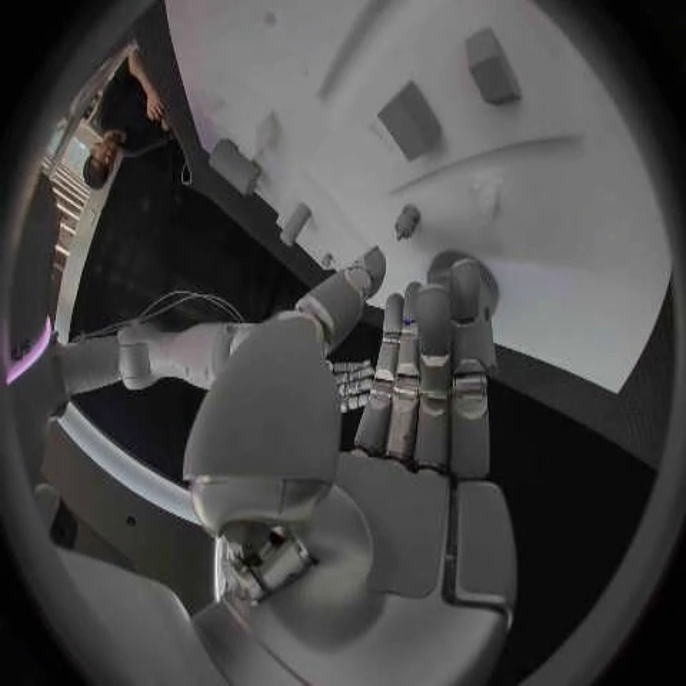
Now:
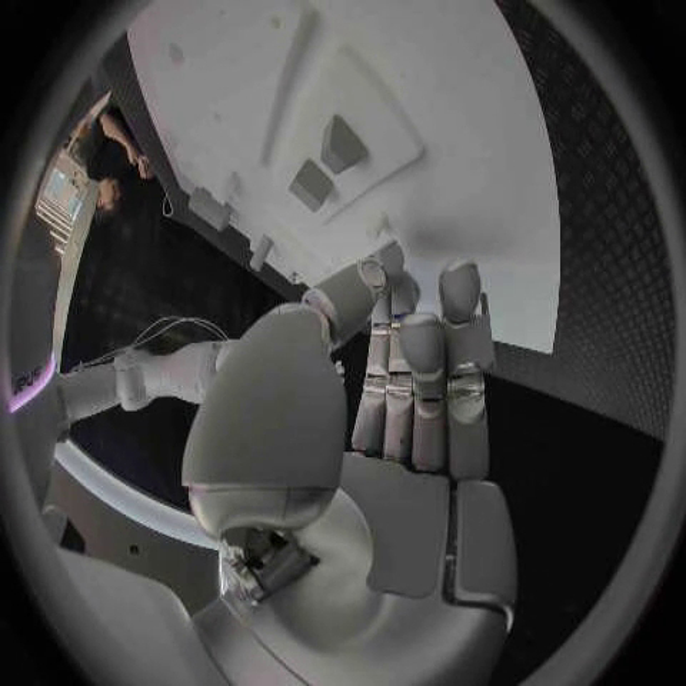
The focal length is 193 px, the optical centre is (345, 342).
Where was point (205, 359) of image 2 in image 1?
[217, 341]
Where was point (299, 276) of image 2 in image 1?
[335, 260]
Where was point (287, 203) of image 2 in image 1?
[345, 161]
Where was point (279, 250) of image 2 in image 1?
[317, 225]
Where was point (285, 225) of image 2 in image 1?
[332, 192]
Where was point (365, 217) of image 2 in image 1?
[459, 197]
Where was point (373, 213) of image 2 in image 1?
[475, 194]
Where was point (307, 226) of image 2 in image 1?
[366, 196]
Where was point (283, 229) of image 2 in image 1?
[329, 198]
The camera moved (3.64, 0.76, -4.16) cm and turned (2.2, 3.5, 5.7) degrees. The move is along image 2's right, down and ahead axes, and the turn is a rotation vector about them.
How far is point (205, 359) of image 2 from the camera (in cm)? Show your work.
Match in image 1: (217, 341)
Lens distortion: too large to triangulate
Estimated depth ≈ 34.6 cm
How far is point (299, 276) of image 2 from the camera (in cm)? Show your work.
Match in image 1: (335, 260)
Lens distortion: too large to triangulate
Estimated depth ≈ 29.3 cm
